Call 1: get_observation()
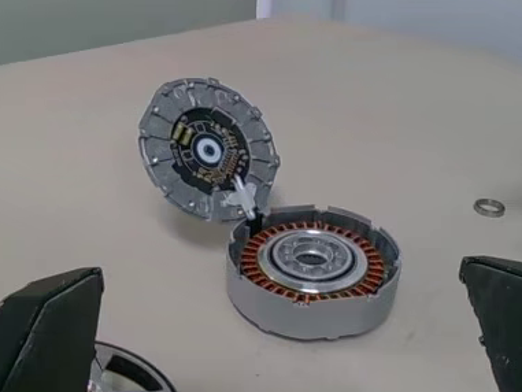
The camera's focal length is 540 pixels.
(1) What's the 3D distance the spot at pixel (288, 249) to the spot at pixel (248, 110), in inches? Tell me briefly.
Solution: approx 3.6 inches
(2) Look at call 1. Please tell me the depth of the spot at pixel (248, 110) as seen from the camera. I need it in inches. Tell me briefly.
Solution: 12.5 inches or so.
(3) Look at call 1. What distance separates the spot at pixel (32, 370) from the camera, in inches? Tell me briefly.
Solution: Its depth is about 2.6 inches.
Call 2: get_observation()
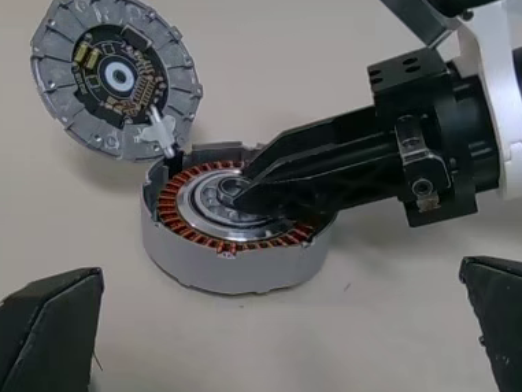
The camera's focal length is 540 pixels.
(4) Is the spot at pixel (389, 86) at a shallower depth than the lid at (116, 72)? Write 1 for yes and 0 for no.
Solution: 1
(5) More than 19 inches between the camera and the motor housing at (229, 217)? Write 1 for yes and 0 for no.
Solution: 0
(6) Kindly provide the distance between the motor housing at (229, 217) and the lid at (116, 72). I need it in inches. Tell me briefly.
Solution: Looks like 3.5 inches.
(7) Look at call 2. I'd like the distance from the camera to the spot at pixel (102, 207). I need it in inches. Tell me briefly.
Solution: Looks like 9.9 inches.
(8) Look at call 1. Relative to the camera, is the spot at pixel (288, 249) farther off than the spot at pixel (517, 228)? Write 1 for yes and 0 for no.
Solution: 0
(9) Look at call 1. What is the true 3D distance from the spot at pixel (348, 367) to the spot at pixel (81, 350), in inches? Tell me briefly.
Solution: My estimate is 6.8 inches.
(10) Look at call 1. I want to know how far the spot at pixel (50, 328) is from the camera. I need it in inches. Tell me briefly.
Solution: It's roughly 2.9 inches from the lens.
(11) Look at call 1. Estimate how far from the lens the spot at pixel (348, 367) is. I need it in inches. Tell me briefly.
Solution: I'd say 9.4 inches.
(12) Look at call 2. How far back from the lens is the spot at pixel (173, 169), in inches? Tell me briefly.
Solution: It's 9.9 inches away.
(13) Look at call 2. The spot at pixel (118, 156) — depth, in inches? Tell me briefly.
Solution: The camera is 9.2 inches from the spot at pixel (118, 156).
